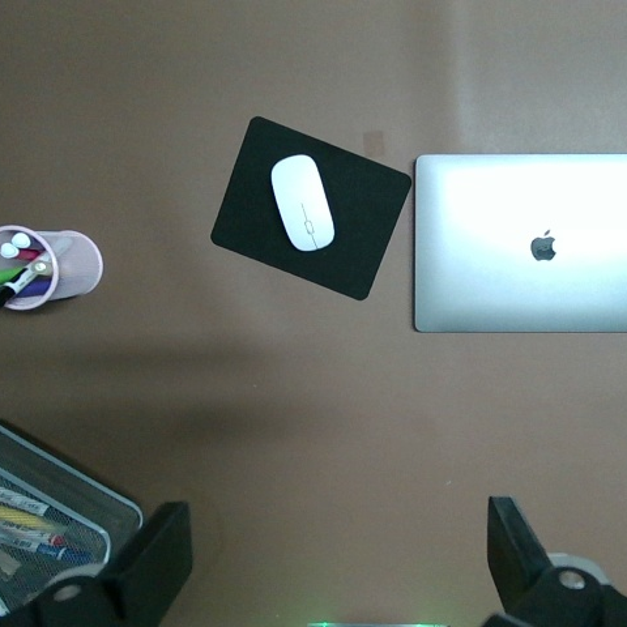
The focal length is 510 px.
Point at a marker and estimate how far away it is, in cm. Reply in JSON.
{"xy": [39, 286], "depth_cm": 56.0}
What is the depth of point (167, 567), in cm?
13.4
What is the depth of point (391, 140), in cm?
59.9
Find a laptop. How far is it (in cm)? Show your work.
Location: (536, 242)
Edges: (544, 154), (544, 331)
Apparent size = 331 - 154 = 177 px
Actual size ≈ 20.9 cm
Depth = focal length · actual size / apparent size = 510 · 20.9 / 177 = 60.2 cm
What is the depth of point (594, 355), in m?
0.627
